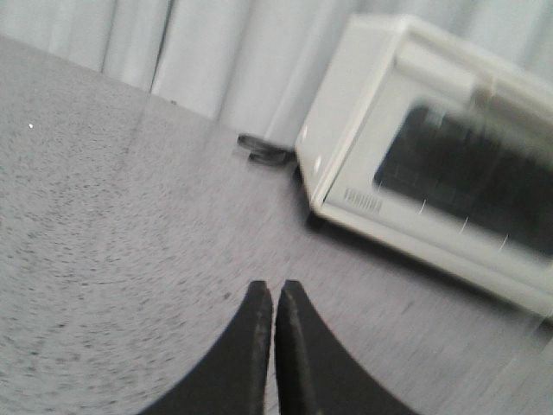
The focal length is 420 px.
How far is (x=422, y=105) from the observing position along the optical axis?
0.374 m

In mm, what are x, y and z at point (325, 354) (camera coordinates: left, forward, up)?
(-9, 77, -30)

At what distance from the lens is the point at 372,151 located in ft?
1.269

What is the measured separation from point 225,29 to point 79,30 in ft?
0.648

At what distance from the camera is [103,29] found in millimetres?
588

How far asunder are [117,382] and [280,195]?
307mm

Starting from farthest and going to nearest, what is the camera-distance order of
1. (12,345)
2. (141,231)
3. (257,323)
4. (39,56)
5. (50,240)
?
1. (39,56)
2. (141,231)
3. (50,240)
4. (12,345)
5. (257,323)

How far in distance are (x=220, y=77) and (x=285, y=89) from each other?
0.319 ft

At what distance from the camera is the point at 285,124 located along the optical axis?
0.656 m

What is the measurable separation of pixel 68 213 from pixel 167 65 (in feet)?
1.250

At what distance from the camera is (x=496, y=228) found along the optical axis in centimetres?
42.7

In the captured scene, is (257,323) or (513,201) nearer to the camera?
(257,323)

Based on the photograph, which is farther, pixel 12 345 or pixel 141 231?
pixel 141 231

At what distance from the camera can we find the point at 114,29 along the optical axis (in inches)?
23.24

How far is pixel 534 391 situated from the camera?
0.334 m

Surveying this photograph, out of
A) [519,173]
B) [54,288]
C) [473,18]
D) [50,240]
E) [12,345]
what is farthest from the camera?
[473,18]

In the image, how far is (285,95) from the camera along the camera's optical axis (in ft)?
2.105

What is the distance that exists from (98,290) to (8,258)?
0.048m

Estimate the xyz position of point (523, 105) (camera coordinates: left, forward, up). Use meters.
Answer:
(-0.220, 0.384, 0.075)

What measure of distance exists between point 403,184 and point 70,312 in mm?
298

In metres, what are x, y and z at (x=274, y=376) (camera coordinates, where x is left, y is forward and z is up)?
(0.001, 0.101, -0.044)

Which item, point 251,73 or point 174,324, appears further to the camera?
point 251,73

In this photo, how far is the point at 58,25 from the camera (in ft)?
1.964
